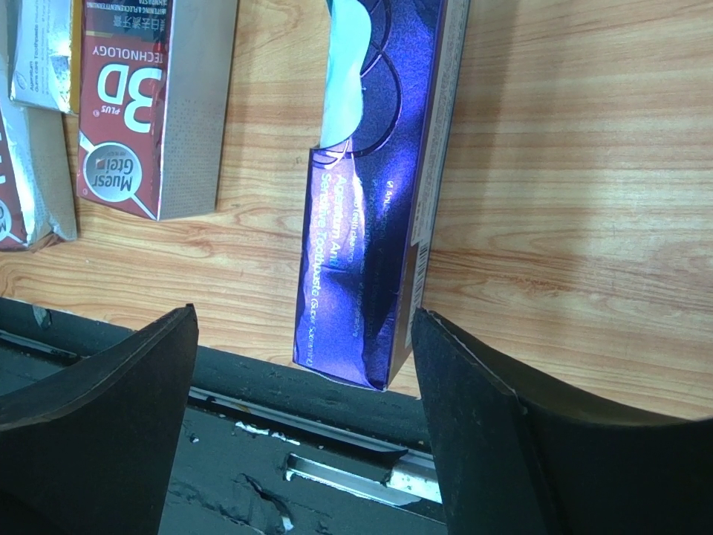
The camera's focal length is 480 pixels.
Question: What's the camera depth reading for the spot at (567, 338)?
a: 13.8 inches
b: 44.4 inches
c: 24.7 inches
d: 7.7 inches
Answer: d

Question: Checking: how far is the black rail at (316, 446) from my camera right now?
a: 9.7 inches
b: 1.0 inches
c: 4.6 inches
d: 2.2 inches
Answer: a

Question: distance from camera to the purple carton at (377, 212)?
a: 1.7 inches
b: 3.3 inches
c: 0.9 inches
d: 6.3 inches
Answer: d

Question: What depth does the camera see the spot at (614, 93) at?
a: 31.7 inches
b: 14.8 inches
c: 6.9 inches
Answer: c

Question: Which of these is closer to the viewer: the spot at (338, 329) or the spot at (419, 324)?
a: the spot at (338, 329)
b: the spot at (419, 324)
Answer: b

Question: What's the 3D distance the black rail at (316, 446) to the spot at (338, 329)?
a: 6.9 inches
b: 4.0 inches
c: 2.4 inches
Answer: b

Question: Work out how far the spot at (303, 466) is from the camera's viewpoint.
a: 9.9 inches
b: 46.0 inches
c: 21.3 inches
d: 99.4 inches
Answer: a

